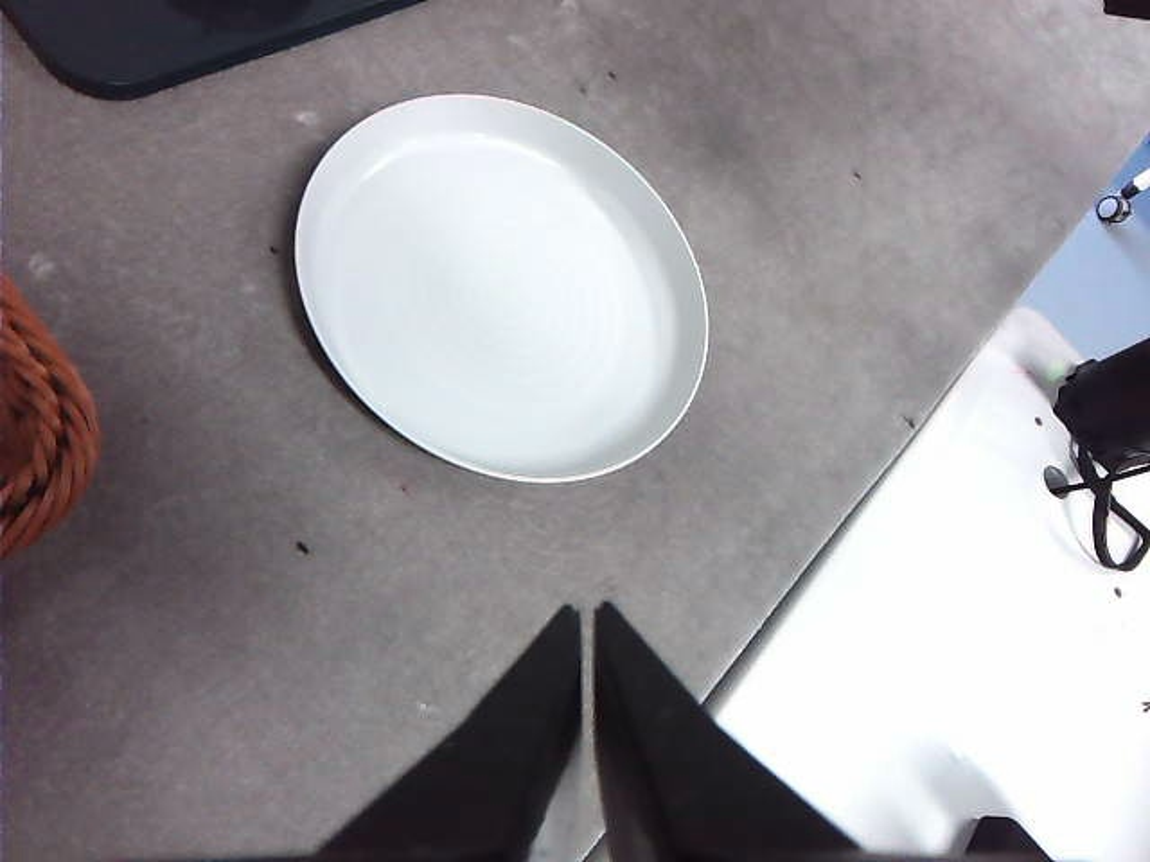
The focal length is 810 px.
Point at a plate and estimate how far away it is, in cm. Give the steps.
Location: (500, 286)
Endpoints: (318, 166), (684, 410)
Span in the image = √((684 − 318)² + (410 − 166)²) = 440 px
Actual span ≈ 18.6 cm
Depth = focal length × actual span / span in the image = 810 × 18.6 / 440 = 34.2 cm
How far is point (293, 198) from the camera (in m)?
0.34
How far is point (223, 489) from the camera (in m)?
0.29
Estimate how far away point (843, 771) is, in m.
0.36
